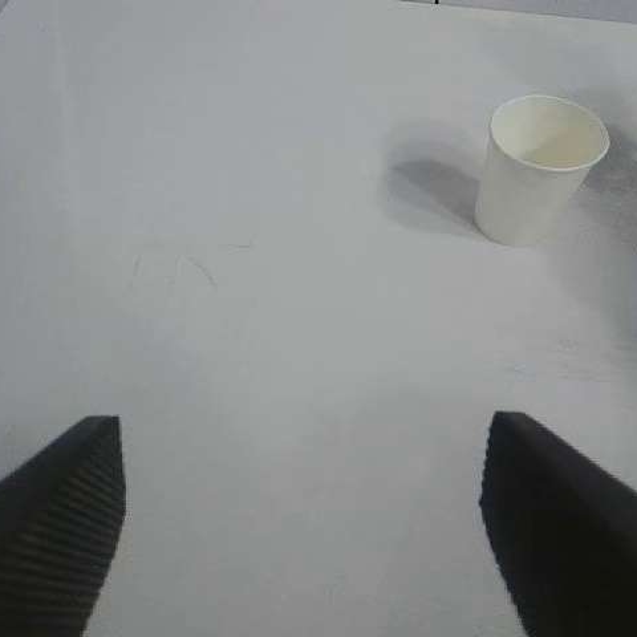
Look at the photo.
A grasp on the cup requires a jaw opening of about 6 centimeters.
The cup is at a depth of 46 centimeters.
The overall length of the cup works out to 10 centimeters.
